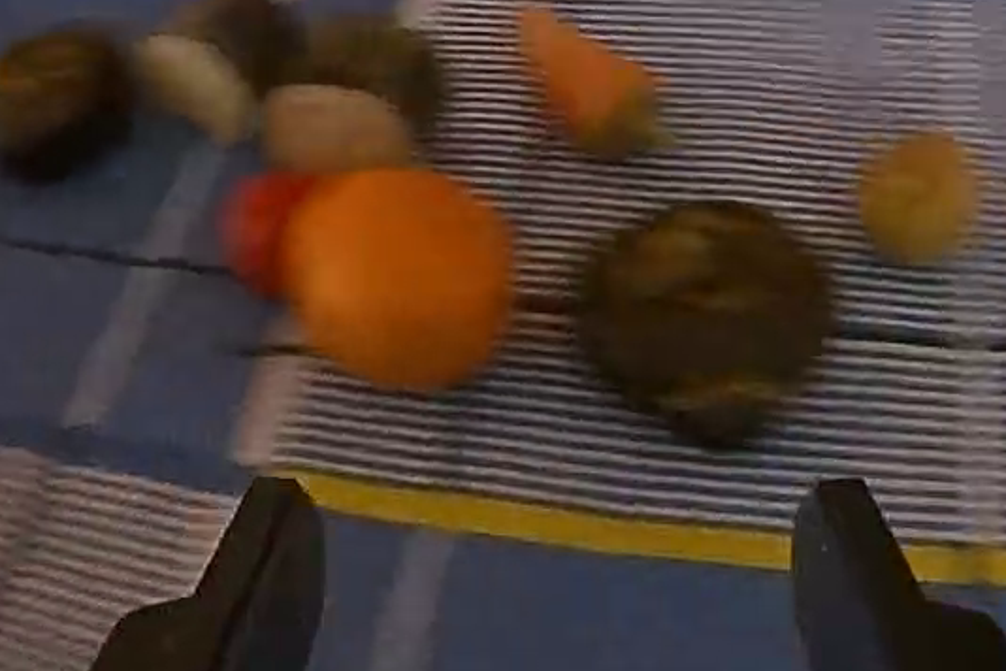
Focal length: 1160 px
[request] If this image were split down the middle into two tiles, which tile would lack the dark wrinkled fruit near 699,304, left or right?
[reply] Left
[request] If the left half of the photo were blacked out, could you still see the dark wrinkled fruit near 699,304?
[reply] Yes
